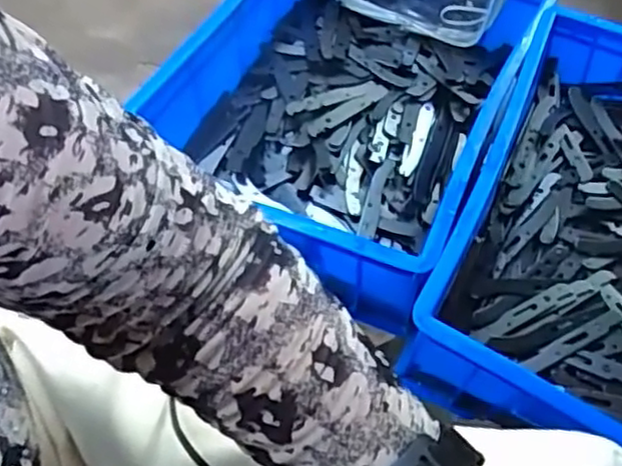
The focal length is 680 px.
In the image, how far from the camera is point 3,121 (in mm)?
229

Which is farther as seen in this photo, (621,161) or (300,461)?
(621,161)

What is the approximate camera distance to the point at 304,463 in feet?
1.022

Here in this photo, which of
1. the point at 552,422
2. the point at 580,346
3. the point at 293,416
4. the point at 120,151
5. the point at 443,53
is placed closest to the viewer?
the point at 120,151

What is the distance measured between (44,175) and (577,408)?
0.367 meters

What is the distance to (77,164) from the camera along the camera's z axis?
250 mm

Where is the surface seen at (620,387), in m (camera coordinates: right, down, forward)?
(0.259, 0.130, 0.551)

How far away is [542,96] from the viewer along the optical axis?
68.5cm

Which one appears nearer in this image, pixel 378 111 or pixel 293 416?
pixel 293 416

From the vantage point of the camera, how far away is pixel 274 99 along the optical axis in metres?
0.696

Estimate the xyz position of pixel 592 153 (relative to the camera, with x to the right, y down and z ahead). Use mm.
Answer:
(288, -81, 656)

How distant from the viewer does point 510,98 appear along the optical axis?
61.5 centimetres

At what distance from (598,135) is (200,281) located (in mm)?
508

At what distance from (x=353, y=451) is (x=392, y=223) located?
0.350m

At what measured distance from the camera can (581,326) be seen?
0.582m

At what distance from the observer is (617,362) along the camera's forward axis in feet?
1.843

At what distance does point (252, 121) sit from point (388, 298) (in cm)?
25.8

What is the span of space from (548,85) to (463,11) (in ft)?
0.413

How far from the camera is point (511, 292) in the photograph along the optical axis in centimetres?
59.4

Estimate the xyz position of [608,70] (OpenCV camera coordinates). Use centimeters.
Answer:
(32.4, -17.7, 68.8)

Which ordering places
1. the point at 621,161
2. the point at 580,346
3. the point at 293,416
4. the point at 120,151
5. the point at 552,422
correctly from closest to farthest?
the point at 120,151, the point at 293,416, the point at 552,422, the point at 580,346, the point at 621,161

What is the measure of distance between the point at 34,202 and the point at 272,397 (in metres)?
0.127

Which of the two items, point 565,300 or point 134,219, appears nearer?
point 134,219
